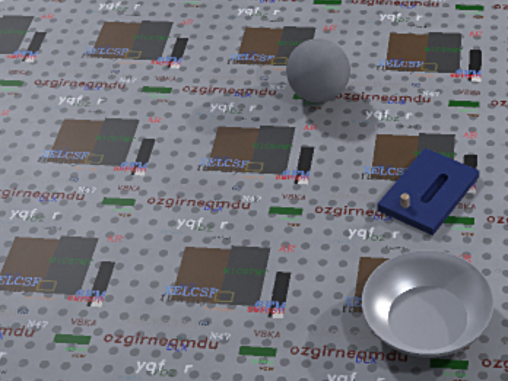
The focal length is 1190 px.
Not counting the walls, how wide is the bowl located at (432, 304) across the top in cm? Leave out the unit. 11
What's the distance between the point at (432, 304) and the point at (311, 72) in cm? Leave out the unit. 29
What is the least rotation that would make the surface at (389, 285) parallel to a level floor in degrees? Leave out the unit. 41
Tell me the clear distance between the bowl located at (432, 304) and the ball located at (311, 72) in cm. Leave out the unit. 23
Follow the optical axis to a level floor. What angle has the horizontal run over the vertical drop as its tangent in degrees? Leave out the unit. 44
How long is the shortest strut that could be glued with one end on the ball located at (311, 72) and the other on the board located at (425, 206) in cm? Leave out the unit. 11
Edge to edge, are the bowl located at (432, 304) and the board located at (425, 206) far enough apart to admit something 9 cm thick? No
